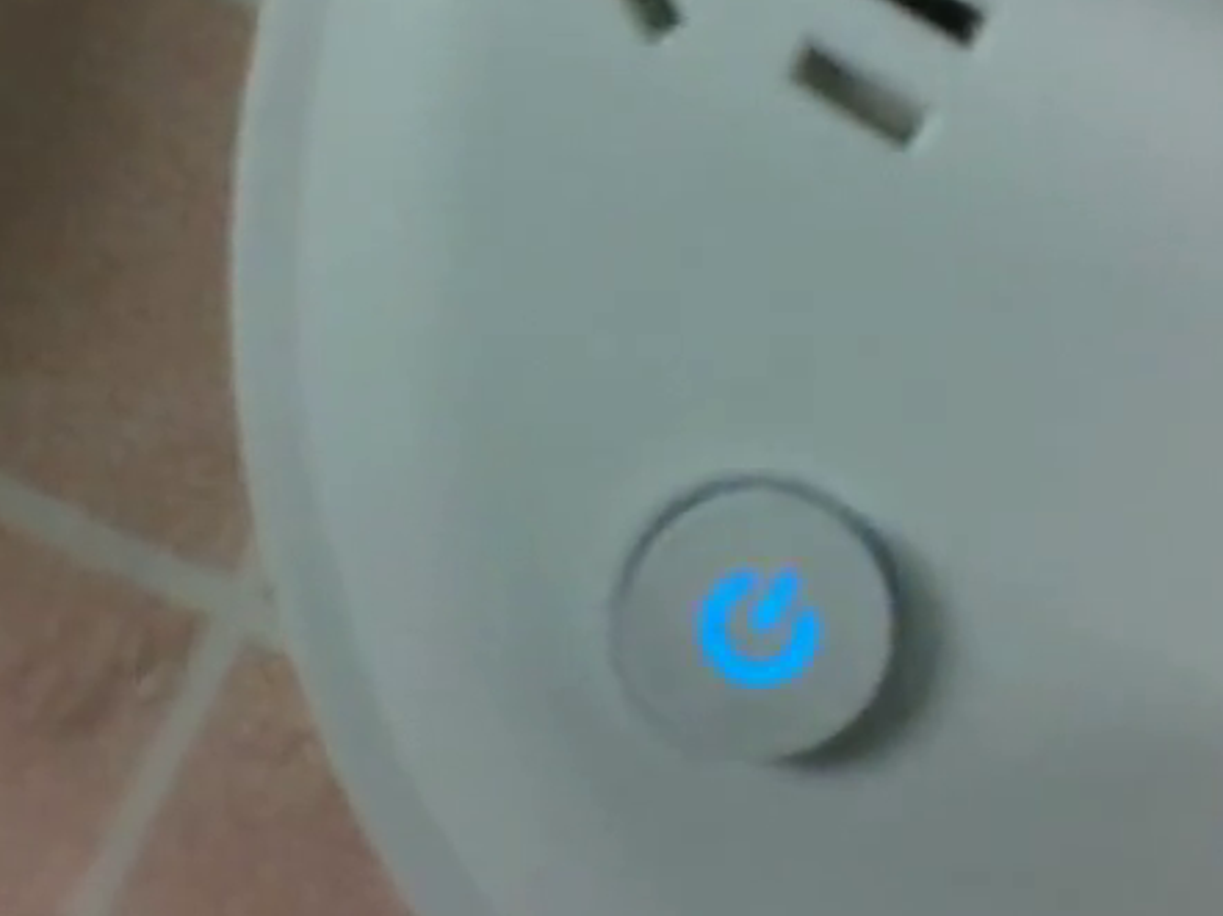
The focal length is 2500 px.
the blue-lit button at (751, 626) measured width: 0.015 metres
